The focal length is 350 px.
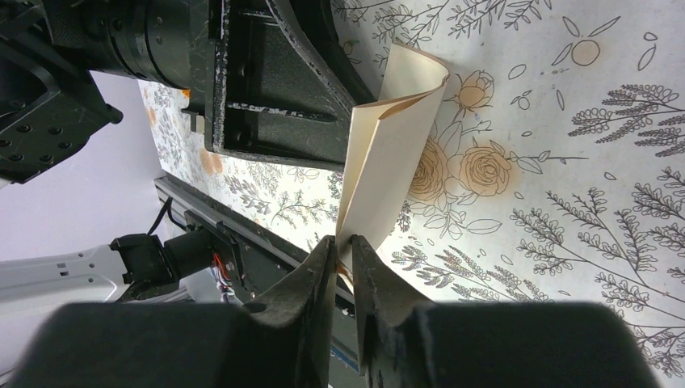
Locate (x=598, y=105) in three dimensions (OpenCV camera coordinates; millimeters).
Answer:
(97, -36, 133)

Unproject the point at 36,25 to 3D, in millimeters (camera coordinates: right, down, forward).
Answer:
(-160, -89, 179)

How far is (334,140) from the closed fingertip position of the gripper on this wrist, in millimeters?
48

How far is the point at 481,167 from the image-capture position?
177mm

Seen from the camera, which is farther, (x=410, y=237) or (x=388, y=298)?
(x=410, y=237)

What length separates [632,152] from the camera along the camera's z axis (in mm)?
129

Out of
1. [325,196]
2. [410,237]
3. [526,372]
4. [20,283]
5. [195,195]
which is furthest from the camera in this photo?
[195,195]

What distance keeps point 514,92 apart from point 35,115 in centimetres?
24.3

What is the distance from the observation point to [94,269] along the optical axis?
406mm

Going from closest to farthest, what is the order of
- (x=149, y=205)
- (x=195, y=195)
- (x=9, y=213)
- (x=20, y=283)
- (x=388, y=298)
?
(x=388, y=298) < (x=20, y=283) < (x=195, y=195) < (x=9, y=213) < (x=149, y=205)

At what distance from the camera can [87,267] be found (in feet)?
1.32

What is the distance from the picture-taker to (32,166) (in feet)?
0.69

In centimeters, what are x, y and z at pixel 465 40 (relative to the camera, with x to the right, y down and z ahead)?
(5.7, -7.4, 16.4)

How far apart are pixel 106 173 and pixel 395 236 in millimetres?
700

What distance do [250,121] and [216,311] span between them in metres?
0.15

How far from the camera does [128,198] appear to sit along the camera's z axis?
740 mm

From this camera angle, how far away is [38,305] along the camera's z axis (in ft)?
1.20

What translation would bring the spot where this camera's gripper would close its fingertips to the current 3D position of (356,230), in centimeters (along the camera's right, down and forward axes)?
(0.6, -0.4, 0.3)

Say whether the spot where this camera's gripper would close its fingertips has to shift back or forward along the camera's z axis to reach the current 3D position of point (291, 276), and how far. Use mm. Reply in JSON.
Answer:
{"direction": "back", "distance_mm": 53}

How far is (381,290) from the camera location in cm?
8.5

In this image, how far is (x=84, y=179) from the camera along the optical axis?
679 mm

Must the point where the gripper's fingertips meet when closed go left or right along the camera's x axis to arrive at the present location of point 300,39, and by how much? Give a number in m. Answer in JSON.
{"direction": "left", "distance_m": 0.019}

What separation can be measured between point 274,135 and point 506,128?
0.361ft

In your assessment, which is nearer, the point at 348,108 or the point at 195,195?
the point at 348,108
